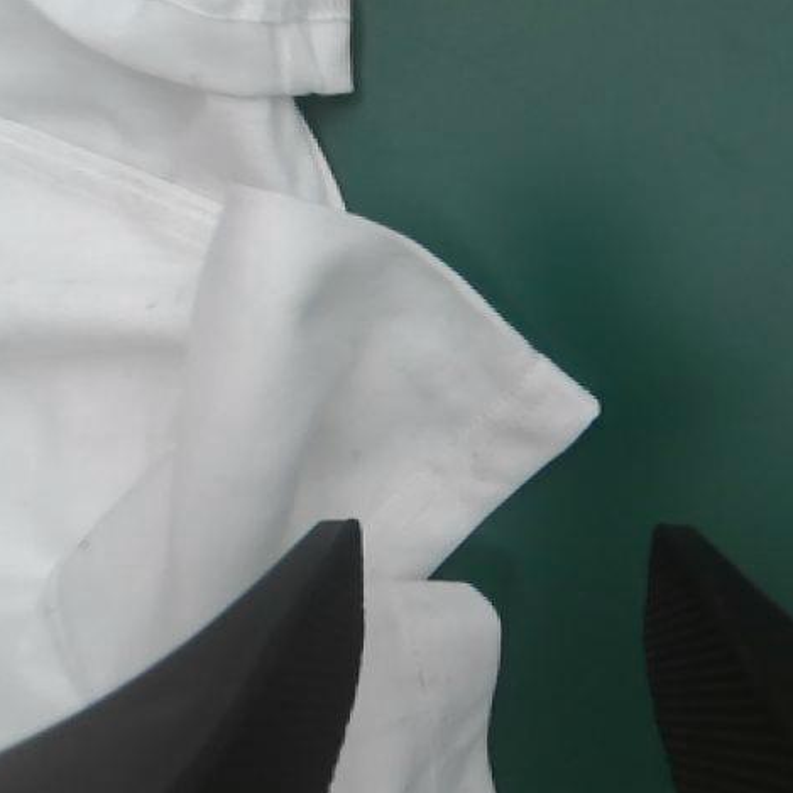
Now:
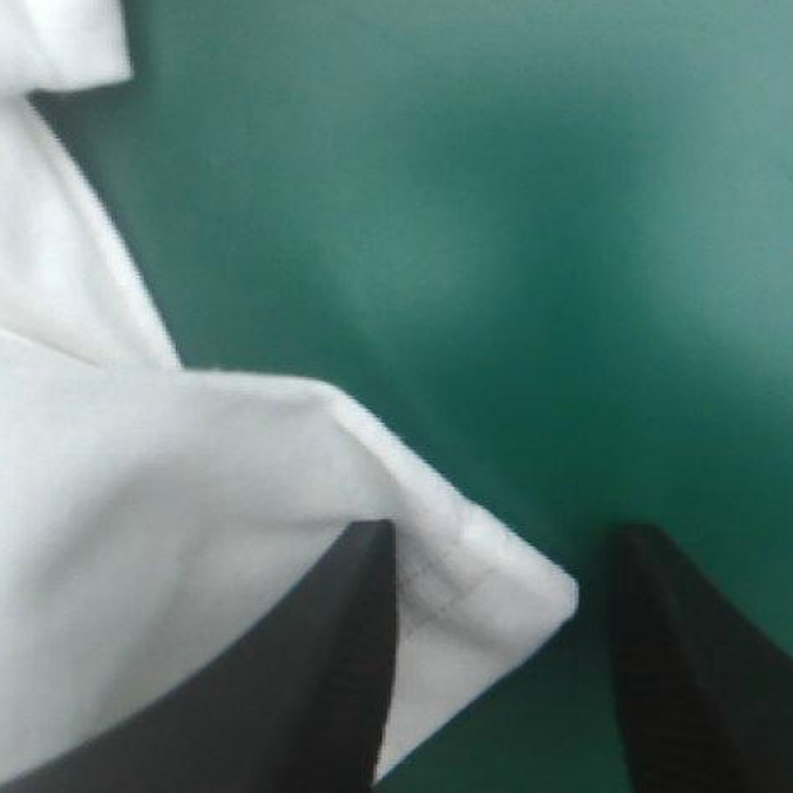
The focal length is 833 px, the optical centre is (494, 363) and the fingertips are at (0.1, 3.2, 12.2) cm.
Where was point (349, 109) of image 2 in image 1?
[470, 113]
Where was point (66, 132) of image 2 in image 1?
[312, 122]
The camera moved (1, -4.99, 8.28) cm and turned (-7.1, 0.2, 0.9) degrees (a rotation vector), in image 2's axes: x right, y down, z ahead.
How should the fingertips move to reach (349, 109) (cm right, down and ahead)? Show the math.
Same point in image 1: (470, 113)
Lens distortion: small
With the camera's turn undone = (470, 113) rotated by (7.1, -0.2, -0.9) degrees = (461, -4)
Shift in y = -4 - 109 = -113 px
Pixels from centre = -4 - 363 = -367 px
Depth = (focal length * move down - pixels from centre * move ahead) / shift = (833 * (-4.99) - (-367) * 8.28) / (-113) = (-4156.67 - (-3038.76)) / (-113) = -1117.91 / (-113) = 9.9 cm
Right of the camera = (x - centre x) * depth / focal length = (349 - 494) * 9.9 / 833 = -1.7 cm
Down from the camera = (y - centre y) * depth / focal length = (109 - 363) * 9.9 / 833 = -3.0 cm
From the fingertips = (right, down, depth) - fingertips = (-1.7, -3.0, 9.9) - (0.1, 3.2, 12.2) = (-1.8, -6.2, -2.3) cm
Would the fingertips close on that exact spot? no
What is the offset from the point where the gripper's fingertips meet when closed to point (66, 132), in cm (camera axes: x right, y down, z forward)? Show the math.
Same point in image 1: (312, 122)
Lens distortion: small
With the camera's turn undone = (312, 122) rotated by (7.1, -0.2, -0.9) degrees = (296, 8)
Shift in x = 296 - 66 = 230 px
Pixels from centre = 296 - 494 = -198 px
Depth = (focal length * move right - pixels from centre * move ahead) / shift = (833 * 1 - (-198) * 8.28) / 230 = (833 - (-1639.44)) / 230 = 2472.44 / 230 = 10.7 cm
Right of the camera = (x - centre x) * depth / focal length = (66 - 494) * 10.7 / 833 = -5.5 cm
Down from the camera = (y - centre y) * depth / focal length = (132 - 363) * 10.7 / 833 = -3.0 cm
From the fingertips = (right, down, depth) - fingertips = (-5.5, -3.0, 10.7) - (0.1, 3.2, 12.2) = (-5.6, -6.2, -1.5) cm
Would the fingertips close on that exact spot? no
